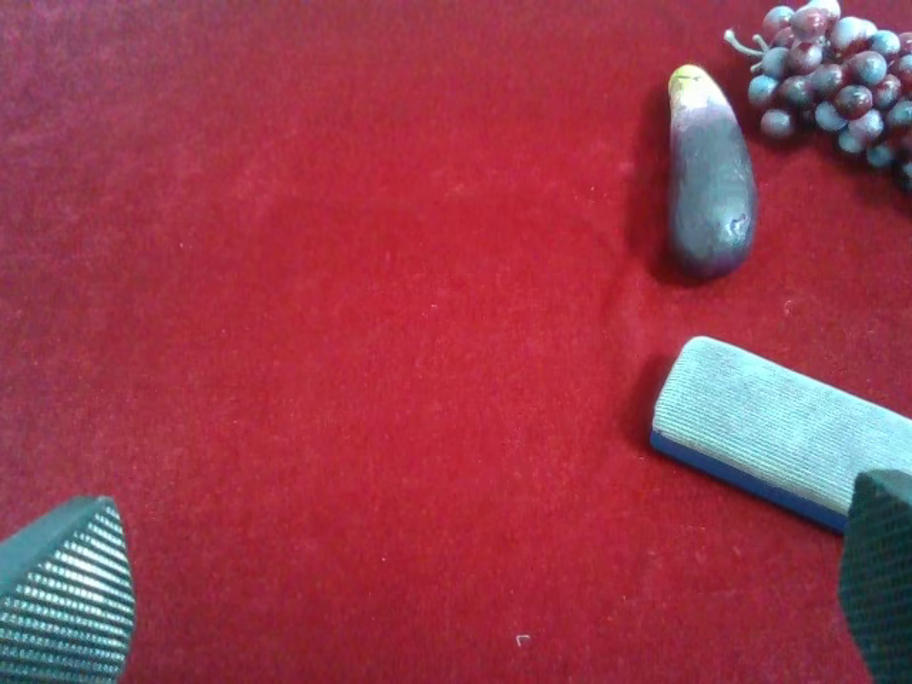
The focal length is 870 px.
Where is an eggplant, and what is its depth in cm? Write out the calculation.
Location: (714, 191)
Endpoints: (669, 172), (751, 171)
Size in the image = sqrt((751 - 669)^2 + (172 - 171)^2) = 82 px
Actual size ≈ 4.0 cm
Distance = focal length * actual size / size in the image = 870 * 4.0 / 82 = 42.4 cm
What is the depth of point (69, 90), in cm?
53.8
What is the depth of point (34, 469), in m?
0.400
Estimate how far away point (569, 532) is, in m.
0.380
